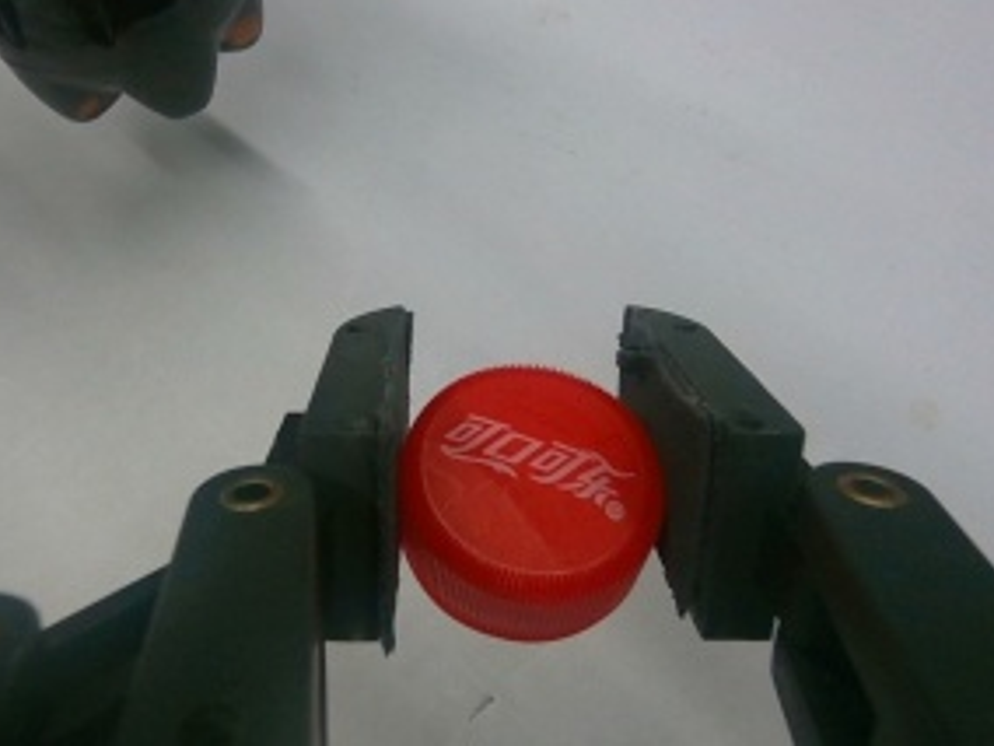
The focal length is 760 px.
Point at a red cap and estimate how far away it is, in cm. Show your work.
Pixel: (533, 485)
Edge pixels: (532, 369), (532, 639)
Apparent size = 639 - 369 = 270 px
Real size ~ 2.9 cm
Depth = focal length * real size / apparent size = 760 * 2.9 / 270 = 8.2 cm
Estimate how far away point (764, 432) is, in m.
0.072
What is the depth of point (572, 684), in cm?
14.4
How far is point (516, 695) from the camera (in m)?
0.145
